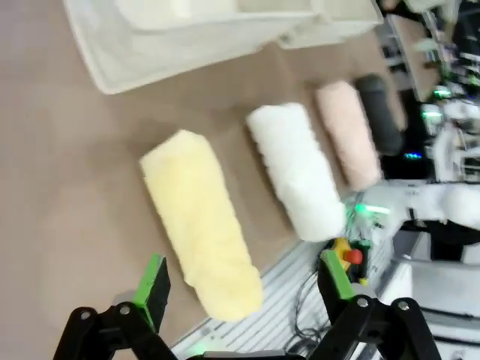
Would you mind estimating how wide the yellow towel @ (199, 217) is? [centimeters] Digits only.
7.8
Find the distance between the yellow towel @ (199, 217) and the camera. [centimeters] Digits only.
27.5
